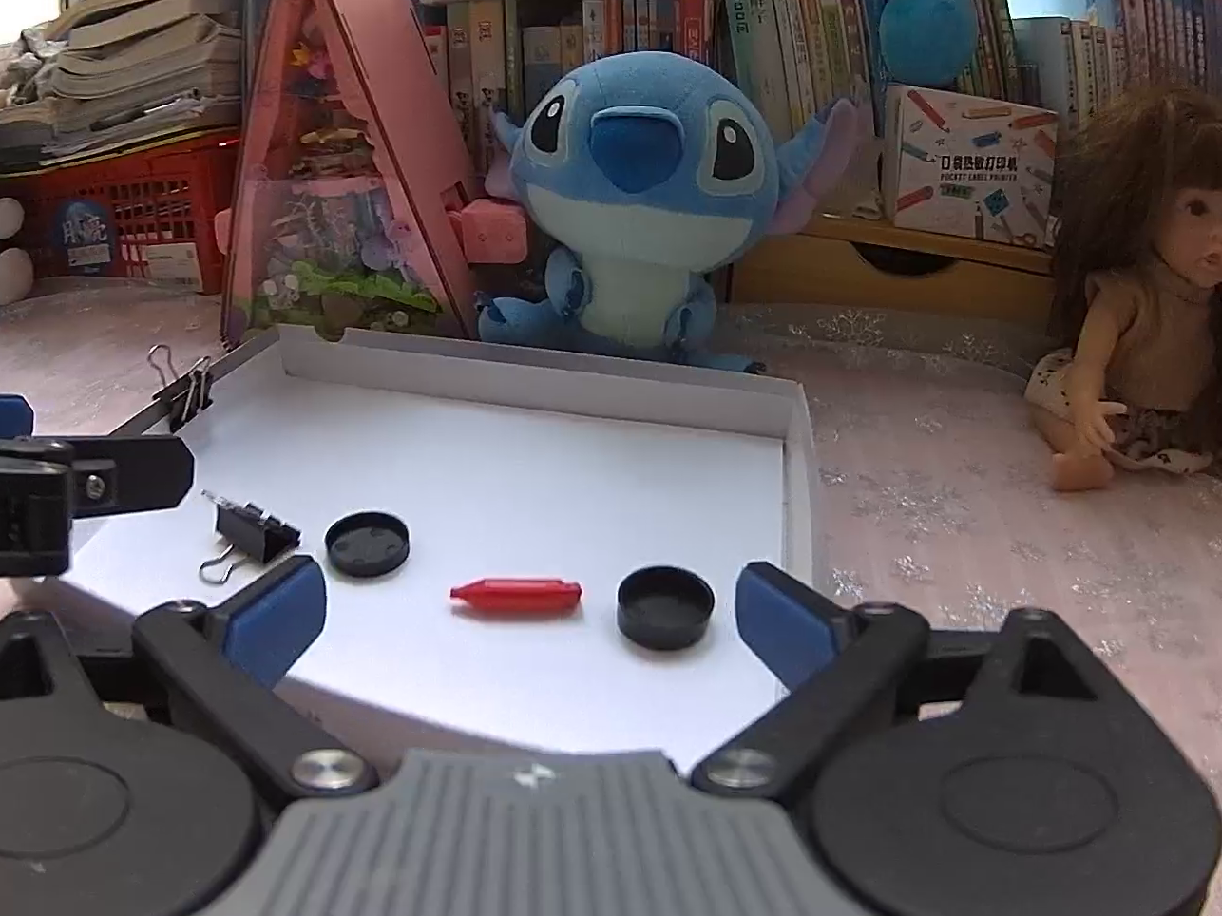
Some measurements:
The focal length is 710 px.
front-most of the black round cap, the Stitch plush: the black round cap
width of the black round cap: 0.03 metres
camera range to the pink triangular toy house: 0.40 metres
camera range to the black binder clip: 0.26 metres
